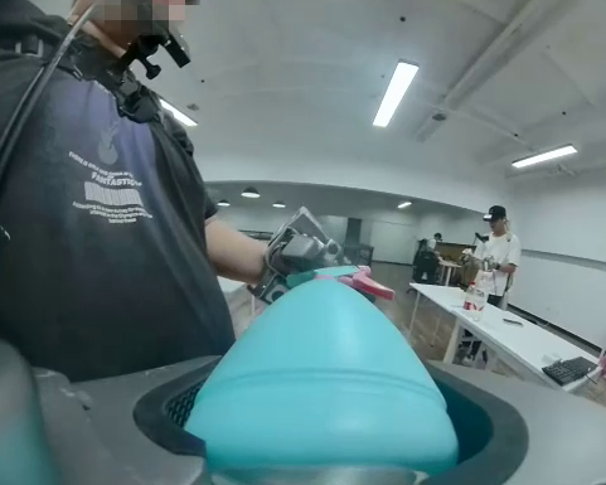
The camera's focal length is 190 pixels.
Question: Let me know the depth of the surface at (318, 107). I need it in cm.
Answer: About 448.5 cm.

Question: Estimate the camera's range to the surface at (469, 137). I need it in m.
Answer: Close to 3.674 m.

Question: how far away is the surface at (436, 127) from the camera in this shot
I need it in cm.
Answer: I'd estimate 382.9 cm.

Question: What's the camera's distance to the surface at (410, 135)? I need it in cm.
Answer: Approximately 455.8 cm.

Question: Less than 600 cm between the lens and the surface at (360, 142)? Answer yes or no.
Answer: yes

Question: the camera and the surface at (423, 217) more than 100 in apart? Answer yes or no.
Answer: yes

